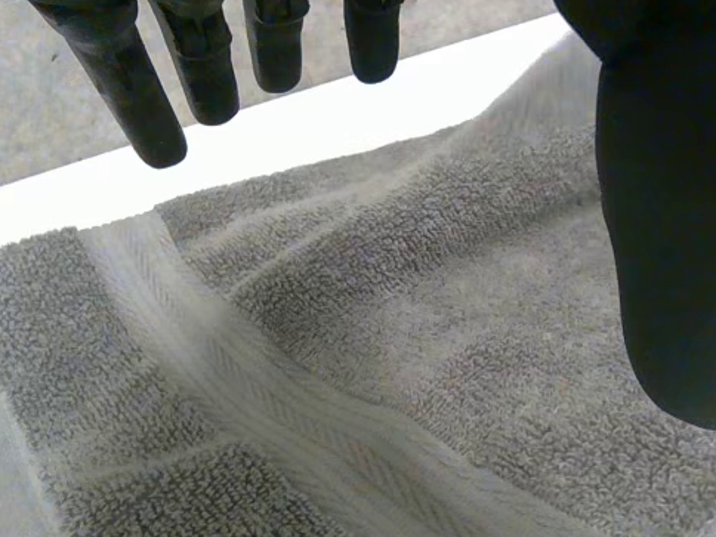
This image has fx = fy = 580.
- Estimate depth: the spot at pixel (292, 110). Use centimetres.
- approx. 65 cm
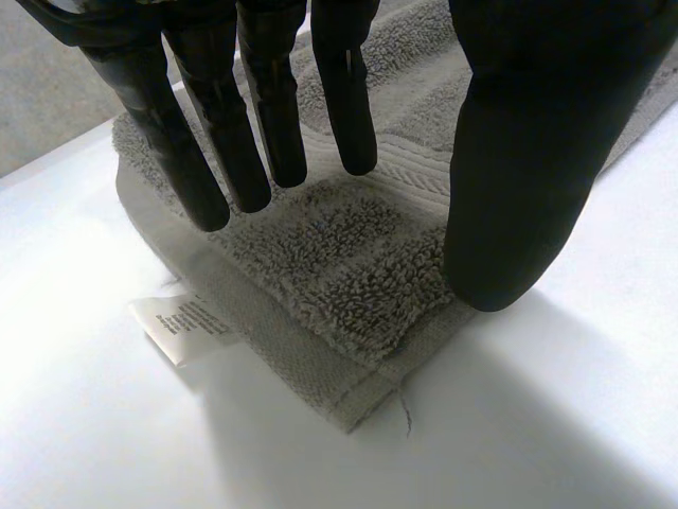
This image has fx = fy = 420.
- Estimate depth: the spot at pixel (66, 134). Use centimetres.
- approx. 62 cm
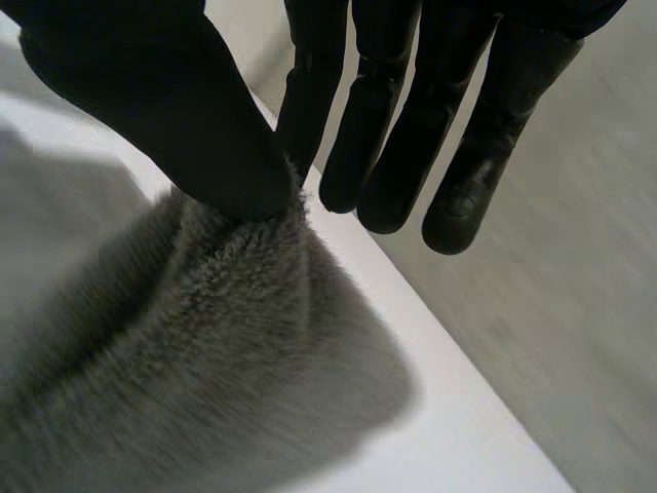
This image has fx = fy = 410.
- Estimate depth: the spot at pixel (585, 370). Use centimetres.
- approx. 60 cm
